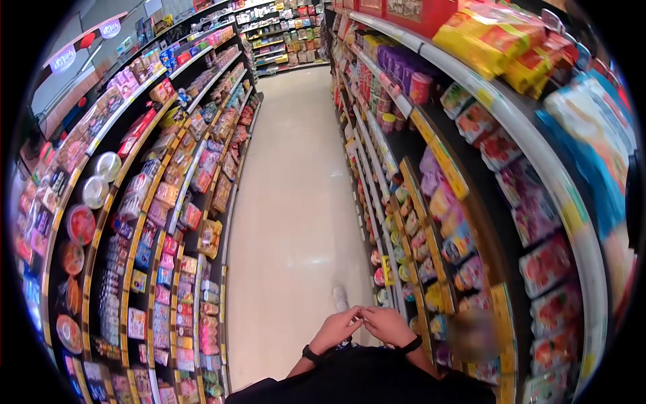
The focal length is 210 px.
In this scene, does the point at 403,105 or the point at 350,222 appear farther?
the point at 350,222

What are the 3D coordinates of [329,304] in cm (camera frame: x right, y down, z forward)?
(1.4, 79.3, 148.1)

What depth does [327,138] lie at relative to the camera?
2.33 metres

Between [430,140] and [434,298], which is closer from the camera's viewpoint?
[430,140]

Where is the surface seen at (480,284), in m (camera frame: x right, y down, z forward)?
(0.353, 0.189, 0.354)

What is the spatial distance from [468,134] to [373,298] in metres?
1.30

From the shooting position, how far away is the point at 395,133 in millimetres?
921

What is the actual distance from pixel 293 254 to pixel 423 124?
66.43 inches

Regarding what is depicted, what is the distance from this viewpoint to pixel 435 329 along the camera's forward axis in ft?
1.77

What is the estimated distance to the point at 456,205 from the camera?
0.46 metres

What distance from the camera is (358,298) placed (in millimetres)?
1424

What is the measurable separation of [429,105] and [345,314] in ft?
2.22

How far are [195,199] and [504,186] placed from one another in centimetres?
197.9

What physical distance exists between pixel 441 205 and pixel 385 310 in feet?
1.06

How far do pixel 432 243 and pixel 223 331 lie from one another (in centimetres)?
167.9

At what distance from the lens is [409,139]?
886 millimetres

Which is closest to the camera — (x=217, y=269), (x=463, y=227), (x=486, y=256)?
(x=486, y=256)

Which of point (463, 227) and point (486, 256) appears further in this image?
point (463, 227)

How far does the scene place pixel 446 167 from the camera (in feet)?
1.38

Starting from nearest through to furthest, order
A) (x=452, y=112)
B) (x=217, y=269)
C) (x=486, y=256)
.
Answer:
(x=486, y=256), (x=452, y=112), (x=217, y=269)

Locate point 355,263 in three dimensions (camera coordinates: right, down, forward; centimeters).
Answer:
(23.1, 50.4, 167.1)

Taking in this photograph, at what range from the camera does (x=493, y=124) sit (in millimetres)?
358

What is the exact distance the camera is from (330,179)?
2.03m
